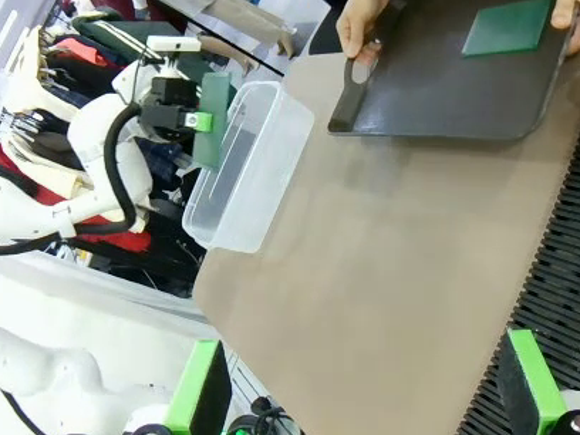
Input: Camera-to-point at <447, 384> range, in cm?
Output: around 51.9 centimeters
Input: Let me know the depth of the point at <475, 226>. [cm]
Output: around 56.1 centimeters
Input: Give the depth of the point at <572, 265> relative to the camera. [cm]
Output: around 42.2 centimeters
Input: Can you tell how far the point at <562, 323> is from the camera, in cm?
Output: around 41.1 centimeters
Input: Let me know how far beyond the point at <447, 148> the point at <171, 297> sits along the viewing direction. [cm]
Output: around 199.1 centimeters
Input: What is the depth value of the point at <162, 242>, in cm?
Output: around 241.3 centimeters
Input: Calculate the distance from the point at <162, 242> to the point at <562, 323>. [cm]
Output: around 217.6 centimeters
